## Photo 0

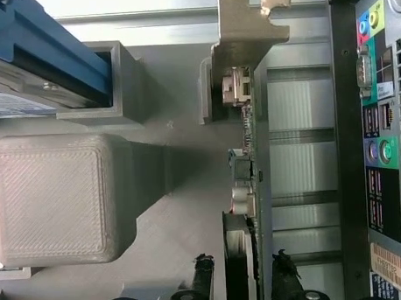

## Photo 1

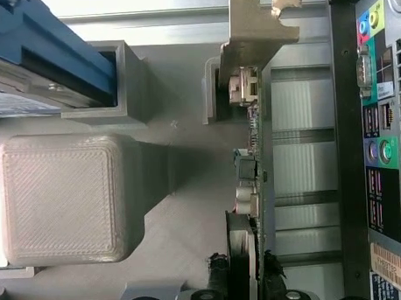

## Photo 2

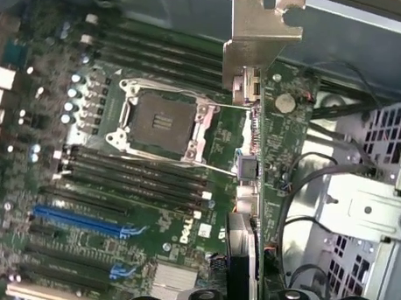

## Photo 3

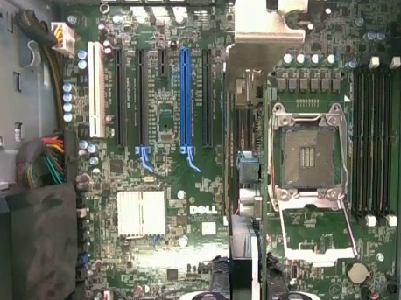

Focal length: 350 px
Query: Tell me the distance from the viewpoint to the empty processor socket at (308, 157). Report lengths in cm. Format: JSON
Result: {"estimate_cm": 32.2}
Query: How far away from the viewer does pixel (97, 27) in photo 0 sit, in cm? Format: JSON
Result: {"estimate_cm": 22.4}
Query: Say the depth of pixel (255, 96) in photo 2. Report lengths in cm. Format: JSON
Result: {"estimate_cm": 14.8}
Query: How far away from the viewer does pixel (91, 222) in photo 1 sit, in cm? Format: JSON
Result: {"estimate_cm": 7.5}
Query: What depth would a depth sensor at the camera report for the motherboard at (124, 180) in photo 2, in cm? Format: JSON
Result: {"estimate_cm": 35.1}
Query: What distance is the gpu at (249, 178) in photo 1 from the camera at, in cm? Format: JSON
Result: {"estimate_cm": 14.6}
